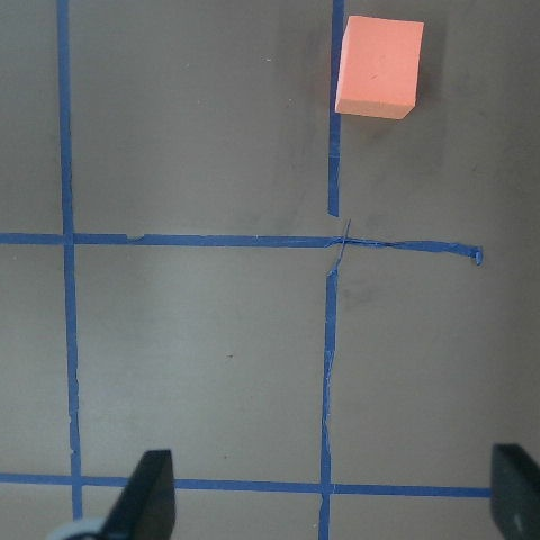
(1) You're trying to reach the orange block at (x=379, y=65). Move left or right?
A) right
B) left
Solution: A
(2) how much further does the gripper need to advance to be level with the orange block at (x=379, y=65)
A) 26.3 cm
B) 12.9 cm
C) 53.5 cm
Solution: A
(3) Find the gripper-frame vertical offset from the pointing axis to the orange block at (x=379, y=65).
A) 19.1 cm up
B) 19.1 cm down
Solution: A
